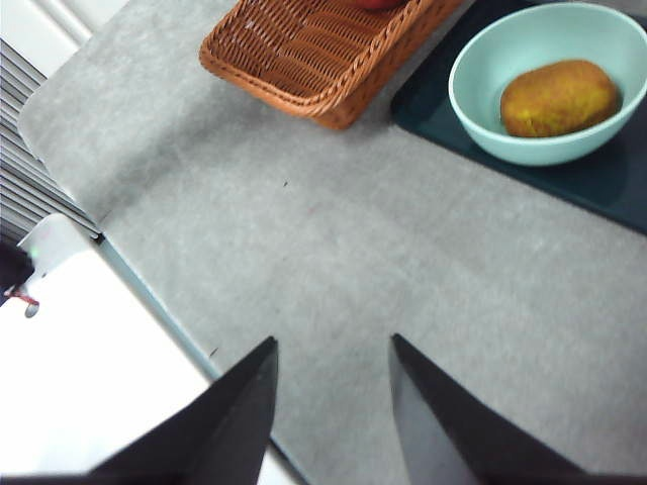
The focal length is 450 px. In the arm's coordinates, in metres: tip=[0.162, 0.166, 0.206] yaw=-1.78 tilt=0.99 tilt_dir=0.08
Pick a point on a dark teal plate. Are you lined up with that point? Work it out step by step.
Dark teal plate: at (605, 182)
Spot straight below the gripper: (455, 447)
Error right in the image ≈ 0.121 m
Error up in the image ≈ 0.154 m
Image right, in the arm's axes = (cos(yaw), sin(yaw)) = (cos(-1.78), sin(-1.78)) = (-0.208, -0.978)
Image up, in the arm's axes = (-sin(yaw), cos(yaw)) = (0.978, -0.208)
Move = error right × image right + error up × image up = 0.121 × (-0.208, -0.978) + 0.154 × (0.978, -0.208) = (0.125, -0.150) m
New position = tip + move = (0.162, 0.166) + (0.125, -0.150) = (0.287, 0.016) m
Length of the move = √(0.125² + (-0.150)²) = 0.195 m
Lined up (within 0.02 m)? 0.195 ≥ 0.02, so no
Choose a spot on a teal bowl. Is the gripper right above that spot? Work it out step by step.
Teal bowl: at (533, 37)
Spot straight below the gripper: (455, 447)
Error right in the image ≈ 0.101 m
Error up in the image ≈ 0.265 m
Image right, in the arm's axes = (cos(yaw), sin(yaw)) = (cos(-1.78), sin(-1.78)) = (-0.208, -0.978)
Image up, in the arm's axes = (-sin(yaw), cos(yaw)) = (0.978, -0.208)
Move = error right × image right + error up × image up = 0.101 × (-0.208, -0.978) + 0.265 × (0.978, -0.208) = (0.238, -0.154) m
New position = tip + move = (0.162, 0.166) + (0.238, -0.154) = (0.400, 0.012) m
Length of the move = √(0.238² + (-0.154)²) = 0.283 m
Lined up (within 0.02 m)? 0.283 ≥ 0.02, so no
